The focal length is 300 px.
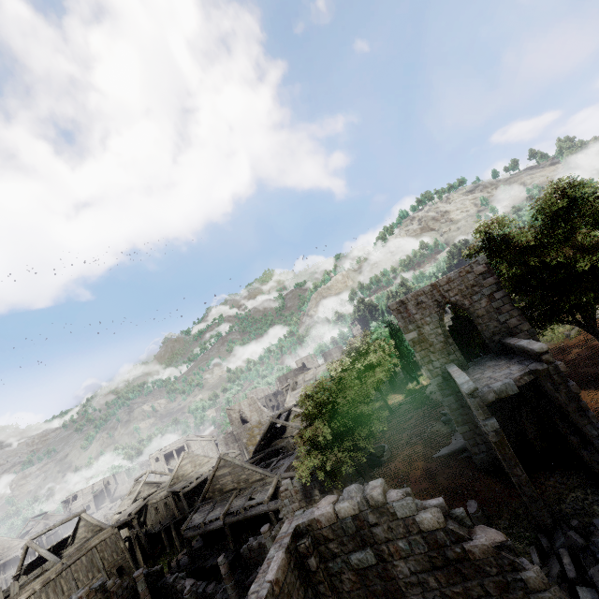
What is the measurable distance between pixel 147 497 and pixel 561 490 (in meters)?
46.4

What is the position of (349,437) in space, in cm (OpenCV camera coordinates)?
(295, 813, 1764)

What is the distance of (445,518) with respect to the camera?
311 inches

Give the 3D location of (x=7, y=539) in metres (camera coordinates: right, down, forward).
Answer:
(-54.09, 44.54, 55.56)

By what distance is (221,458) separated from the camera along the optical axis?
26.1m

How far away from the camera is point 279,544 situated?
27.3 feet

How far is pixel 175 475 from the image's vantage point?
40.3 meters

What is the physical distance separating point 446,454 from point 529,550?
7.49 metres

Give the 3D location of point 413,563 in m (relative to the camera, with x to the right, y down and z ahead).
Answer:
(2.96, 6.88, 7.79)

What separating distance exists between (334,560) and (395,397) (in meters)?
34.1

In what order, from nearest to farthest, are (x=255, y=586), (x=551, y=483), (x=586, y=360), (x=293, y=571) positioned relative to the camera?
(x=255, y=586)
(x=293, y=571)
(x=551, y=483)
(x=586, y=360)

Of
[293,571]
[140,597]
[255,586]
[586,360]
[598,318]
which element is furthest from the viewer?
[598,318]

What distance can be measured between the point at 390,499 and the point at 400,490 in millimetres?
349

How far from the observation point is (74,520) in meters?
69.0

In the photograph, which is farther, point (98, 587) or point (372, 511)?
point (98, 587)

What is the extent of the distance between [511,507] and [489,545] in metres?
8.90

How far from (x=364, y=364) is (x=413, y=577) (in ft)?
68.4

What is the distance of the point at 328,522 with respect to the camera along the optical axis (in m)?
8.49

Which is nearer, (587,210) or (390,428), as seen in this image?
(587,210)

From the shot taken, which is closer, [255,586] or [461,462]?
[255,586]

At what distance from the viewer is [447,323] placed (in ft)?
139

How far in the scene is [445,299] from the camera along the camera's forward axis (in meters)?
17.6

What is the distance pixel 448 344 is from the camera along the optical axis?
17500 mm
